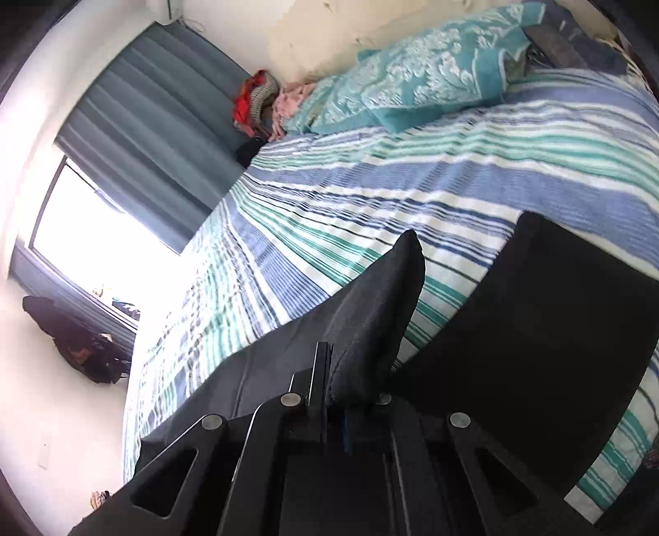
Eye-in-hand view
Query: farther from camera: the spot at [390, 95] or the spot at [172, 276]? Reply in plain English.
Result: Of the spot at [390, 95] and the spot at [172, 276], the one sitting further away is the spot at [172, 276].
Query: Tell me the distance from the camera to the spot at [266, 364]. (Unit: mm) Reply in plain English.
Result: The depth of the spot at [266, 364] is 270 millimeters.
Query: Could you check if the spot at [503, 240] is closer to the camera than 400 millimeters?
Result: yep
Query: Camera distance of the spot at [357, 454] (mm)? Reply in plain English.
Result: The picture puts the spot at [357, 454] at a depth of 60 millimeters.
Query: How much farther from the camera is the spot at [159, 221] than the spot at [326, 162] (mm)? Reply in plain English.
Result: Seen from the camera, the spot at [159, 221] lies further off than the spot at [326, 162] by about 1365 millimeters.
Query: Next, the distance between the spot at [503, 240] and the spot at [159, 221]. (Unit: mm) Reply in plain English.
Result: The spot at [503, 240] and the spot at [159, 221] are 2483 millimeters apart.
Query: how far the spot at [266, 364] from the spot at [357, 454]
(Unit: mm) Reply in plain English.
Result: The distance of the spot at [266, 364] from the spot at [357, 454] is about 231 millimeters.
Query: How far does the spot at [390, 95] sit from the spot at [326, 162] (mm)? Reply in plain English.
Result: The segment joining the spot at [326, 162] and the spot at [390, 95] has a length of 243 millimeters.
